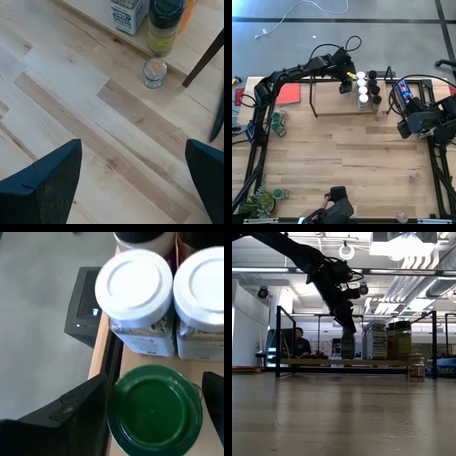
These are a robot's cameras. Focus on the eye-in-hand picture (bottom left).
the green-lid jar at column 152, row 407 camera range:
9.0 cm
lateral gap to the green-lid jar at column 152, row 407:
0.4 cm to the left
